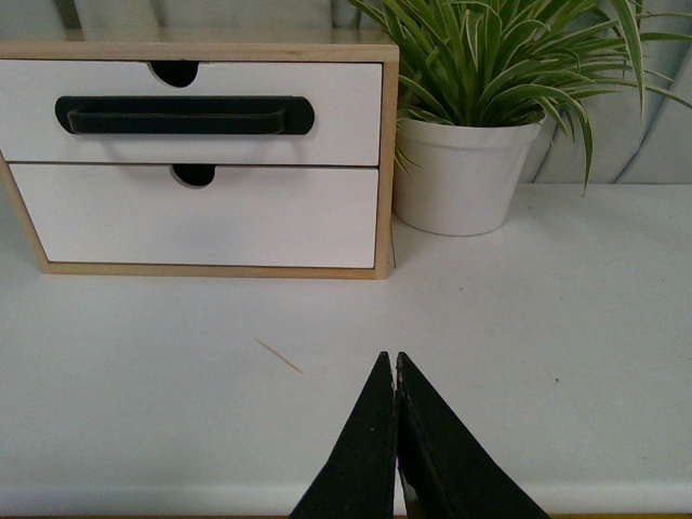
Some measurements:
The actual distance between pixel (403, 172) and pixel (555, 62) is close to 18 centimetres.
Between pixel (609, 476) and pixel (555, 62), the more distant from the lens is pixel (555, 62).
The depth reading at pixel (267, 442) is 27 centimetres.
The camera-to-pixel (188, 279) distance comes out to 43 centimetres.
